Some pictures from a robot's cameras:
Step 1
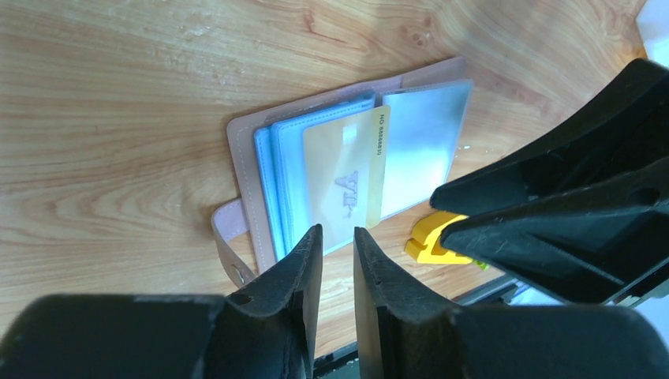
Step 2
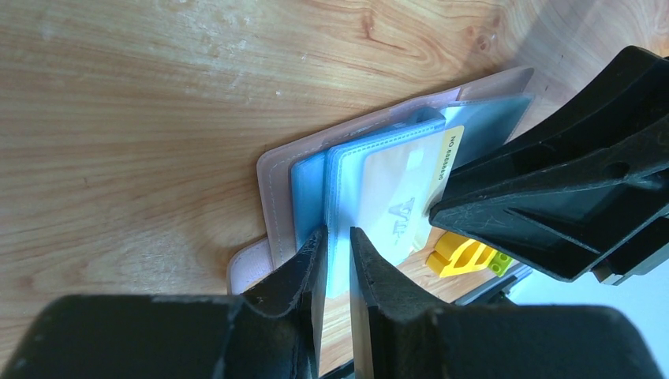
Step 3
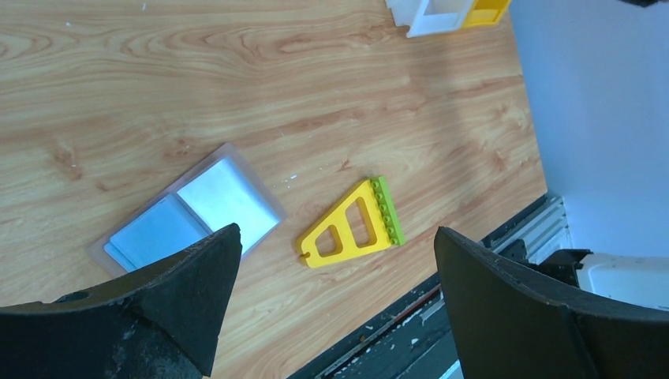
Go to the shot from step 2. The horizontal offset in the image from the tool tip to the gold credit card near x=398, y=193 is 1 inch right.
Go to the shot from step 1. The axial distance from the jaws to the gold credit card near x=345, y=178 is 2 inches.
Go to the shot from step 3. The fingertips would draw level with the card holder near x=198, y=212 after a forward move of 4 inches.
